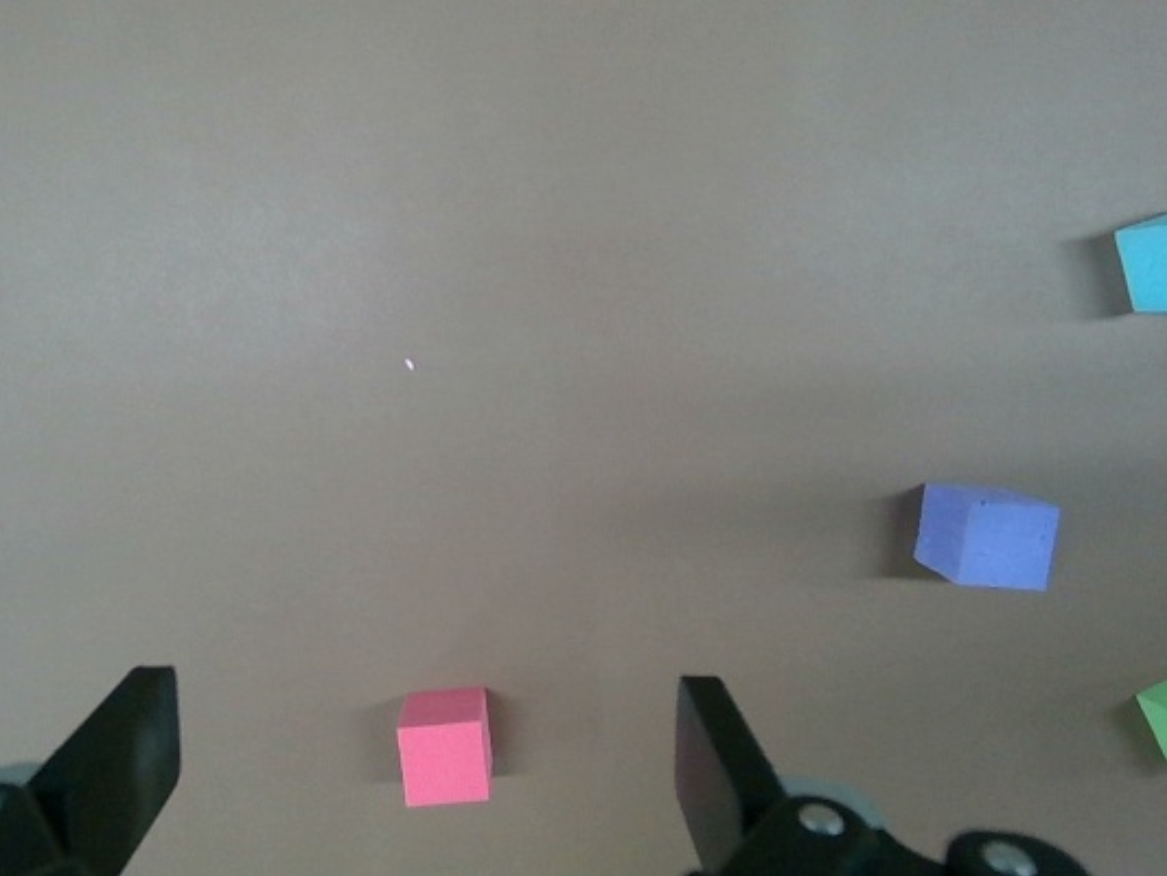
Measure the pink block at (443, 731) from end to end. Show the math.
Real size ≈ 8.0 cm
Edge pixels: (440, 690), (449, 803)
Size in pixels = √((449 - 440)² + (803 - 690)²) = 113 px
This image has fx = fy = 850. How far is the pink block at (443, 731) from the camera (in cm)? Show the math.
Depth = focal length · real size / size in pixels = 850 · 8.0 / 113 = 60.2 cm
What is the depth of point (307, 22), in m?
0.611
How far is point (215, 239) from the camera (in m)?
0.626
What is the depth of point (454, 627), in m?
0.649
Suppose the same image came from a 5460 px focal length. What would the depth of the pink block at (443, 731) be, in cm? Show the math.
Depth = focal length · real size / size in pixels = 5460 · 8.0 / 113 = 386.5 cm
